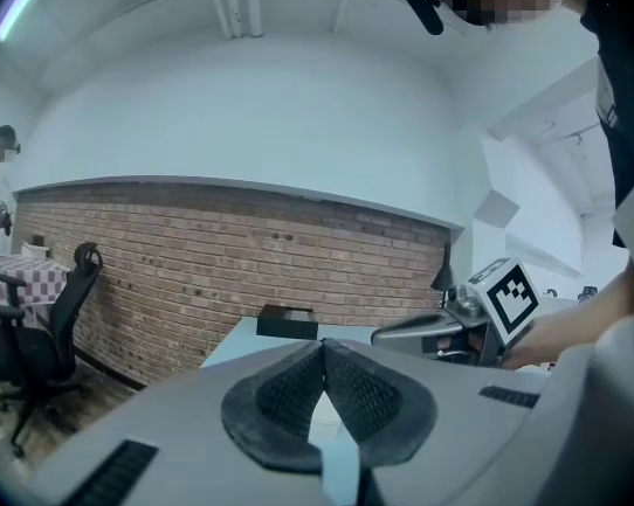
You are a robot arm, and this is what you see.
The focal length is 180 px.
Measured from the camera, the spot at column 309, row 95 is 33.3 inches away.
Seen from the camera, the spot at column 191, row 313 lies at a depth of 32.8 inches.
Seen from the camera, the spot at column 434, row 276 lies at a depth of 40.6 inches.
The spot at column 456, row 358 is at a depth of 6.1 inches.
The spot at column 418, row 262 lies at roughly 40.1 inches from the camera.
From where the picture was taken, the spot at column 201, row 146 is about 29.8 inches away.
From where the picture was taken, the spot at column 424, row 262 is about 40.3 inches away.
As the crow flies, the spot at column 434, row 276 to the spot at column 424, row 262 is 5.1 inches.
